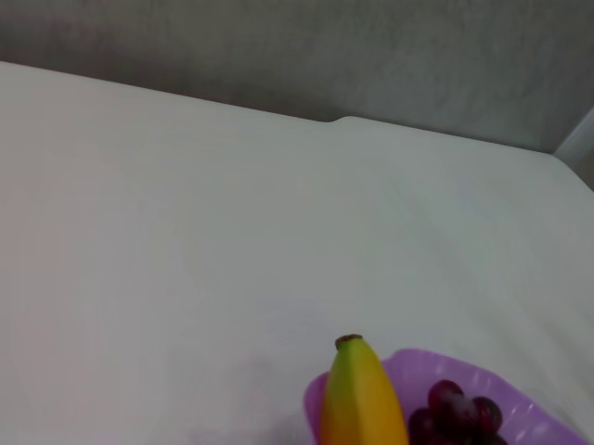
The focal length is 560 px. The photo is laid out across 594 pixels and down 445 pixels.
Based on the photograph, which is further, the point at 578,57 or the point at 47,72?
the point at 578,57

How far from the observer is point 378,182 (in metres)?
0.524

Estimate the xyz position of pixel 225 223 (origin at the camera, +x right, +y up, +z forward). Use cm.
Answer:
(-4.5, 0.1, 38.8)

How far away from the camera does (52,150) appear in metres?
0.369

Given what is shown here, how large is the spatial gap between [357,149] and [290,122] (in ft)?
0.238

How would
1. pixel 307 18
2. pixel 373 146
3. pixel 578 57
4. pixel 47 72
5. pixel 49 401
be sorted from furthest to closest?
pixel 578 57 > pixel 373 146 > pixel 307 18 > pixel 47 72 > pixel 49 401

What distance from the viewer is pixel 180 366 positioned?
0.290 m

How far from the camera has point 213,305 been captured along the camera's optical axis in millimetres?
329

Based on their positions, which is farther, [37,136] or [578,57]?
[578,57]

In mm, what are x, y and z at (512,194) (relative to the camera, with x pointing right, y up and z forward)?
(246, 34, 632)

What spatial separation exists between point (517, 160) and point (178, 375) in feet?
1.870

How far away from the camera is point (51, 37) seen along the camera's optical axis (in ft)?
1.519

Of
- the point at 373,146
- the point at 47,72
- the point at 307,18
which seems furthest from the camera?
the point at 373,146

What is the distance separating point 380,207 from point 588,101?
1.363ft

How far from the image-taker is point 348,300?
15.09 inches

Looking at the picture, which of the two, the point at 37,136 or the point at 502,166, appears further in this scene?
the point at 502,166

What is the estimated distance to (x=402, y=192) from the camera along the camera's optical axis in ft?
1.735

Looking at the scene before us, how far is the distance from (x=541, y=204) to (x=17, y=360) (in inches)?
22.44

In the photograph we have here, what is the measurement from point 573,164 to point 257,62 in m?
0.501

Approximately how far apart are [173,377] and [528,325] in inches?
11.82

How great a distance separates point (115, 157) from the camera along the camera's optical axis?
39.0 centimetres

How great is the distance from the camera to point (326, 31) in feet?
1.770

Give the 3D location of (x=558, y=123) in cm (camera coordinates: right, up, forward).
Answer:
(35.0, 13.3, 74.8)
